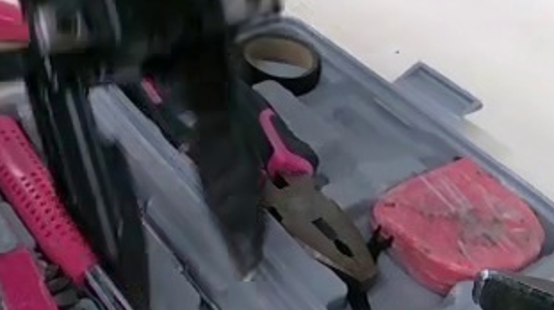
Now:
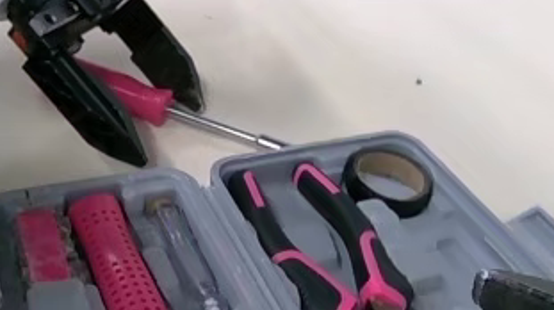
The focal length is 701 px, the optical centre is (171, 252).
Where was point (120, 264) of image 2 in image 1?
[28, 178]
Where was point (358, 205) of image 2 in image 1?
[254, 88]
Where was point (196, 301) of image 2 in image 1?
hidden
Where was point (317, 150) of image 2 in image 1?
hidden
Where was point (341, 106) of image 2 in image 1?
hidden
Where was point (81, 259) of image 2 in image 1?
out of view
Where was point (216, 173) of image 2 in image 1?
hidden
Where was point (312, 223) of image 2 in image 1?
hidden
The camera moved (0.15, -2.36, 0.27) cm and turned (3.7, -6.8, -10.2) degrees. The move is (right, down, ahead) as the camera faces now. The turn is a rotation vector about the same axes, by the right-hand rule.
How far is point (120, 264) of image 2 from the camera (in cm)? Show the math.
In image 1: (28, 178)
Lens distortion: small
Without the rotation = (28, 178) rotated by (-3.7, 6.8, 10.2) degrees = (124, 208)
Shift in y = 208 − 264 = -56 px
Pixels from centre = 208 − 252 = -44 px
Depth = (focal length × move down − pixels from centre × move ahead) ÷ shift = (701 × (-2.36) − (-44) × 0.27) ÷ (-56) = (-1654.36 − (-11.88)) ÷ (-56) = -1642.48 ÷ (-56) = 29.3 cm
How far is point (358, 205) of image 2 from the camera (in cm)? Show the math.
In image 1: (254, 88)
Lens distortion: small
Without the rotation = (254, 88) rotated by (-3.7, 6.8, 10.2) degrees = (362, 156)
Shift in y = 156 − 205 = -49 px
Pixels from centre = 156 − 252 = -96 px
Depth = (focal length × move down − pixels from centre × move ahead) ÷ shift = (701 × (-2.36) − (-96) × 0.27) ÷ (-49) = (-1654.36 − (-25.92)) ÷ (-49) = -1628.44 ÷ (-49) = 33.2 cm
